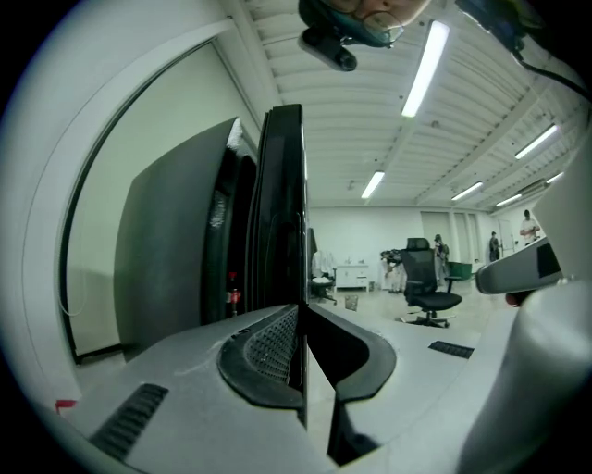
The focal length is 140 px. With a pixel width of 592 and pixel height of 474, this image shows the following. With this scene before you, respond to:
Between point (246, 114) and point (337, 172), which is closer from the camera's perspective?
point (246, 114)

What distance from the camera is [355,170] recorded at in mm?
3201

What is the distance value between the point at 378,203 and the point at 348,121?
3245 mm

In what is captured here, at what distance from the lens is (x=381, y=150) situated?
2.420 m

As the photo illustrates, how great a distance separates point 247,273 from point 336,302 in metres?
3.264

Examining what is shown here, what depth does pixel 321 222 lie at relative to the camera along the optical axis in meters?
4.663

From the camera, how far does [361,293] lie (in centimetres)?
390.9

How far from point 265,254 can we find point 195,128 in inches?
47.90

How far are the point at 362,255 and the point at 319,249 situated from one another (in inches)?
54.52

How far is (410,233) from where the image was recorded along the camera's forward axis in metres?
4.087

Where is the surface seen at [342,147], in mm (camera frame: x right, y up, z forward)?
(926, 1815, 2491)

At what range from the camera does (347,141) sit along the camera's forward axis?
2.310 m

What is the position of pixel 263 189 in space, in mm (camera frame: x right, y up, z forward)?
(-31, 44, 122)

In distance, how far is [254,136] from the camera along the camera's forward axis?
5.288 ft

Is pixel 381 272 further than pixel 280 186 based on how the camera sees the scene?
Yes

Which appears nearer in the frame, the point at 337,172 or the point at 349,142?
the point at 349,142

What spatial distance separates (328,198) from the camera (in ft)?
15.581
